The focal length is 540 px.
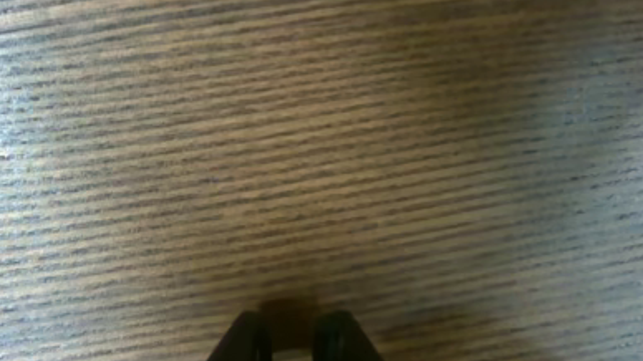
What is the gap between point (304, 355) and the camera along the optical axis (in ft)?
0.34

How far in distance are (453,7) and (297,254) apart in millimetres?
52

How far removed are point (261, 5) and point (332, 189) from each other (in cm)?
3.4

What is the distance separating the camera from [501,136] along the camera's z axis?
0.10 m

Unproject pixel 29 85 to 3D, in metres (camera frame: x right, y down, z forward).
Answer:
(-0.047, -0.015, 0.084)

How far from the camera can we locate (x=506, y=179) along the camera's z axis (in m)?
0.10

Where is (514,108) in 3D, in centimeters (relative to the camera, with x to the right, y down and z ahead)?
(3.6, -1.3, 10.0)

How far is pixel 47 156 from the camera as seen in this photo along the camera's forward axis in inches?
3.45

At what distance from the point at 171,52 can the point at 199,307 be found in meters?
0.05

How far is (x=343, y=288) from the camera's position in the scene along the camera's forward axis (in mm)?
103

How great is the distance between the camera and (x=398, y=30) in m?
0.09

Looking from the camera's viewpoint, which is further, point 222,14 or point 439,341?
point 439,341

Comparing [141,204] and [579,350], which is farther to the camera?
[579,350]

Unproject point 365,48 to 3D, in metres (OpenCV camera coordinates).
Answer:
(0.008, -0.023, 0.093)

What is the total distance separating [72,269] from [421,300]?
0.07 m

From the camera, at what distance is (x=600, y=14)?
99 millimetres

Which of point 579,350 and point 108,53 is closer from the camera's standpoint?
point 108,53

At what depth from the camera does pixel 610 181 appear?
4.24 inches

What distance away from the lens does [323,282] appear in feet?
0.33

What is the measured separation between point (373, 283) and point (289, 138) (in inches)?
1.28

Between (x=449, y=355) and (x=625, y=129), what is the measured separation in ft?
0.18
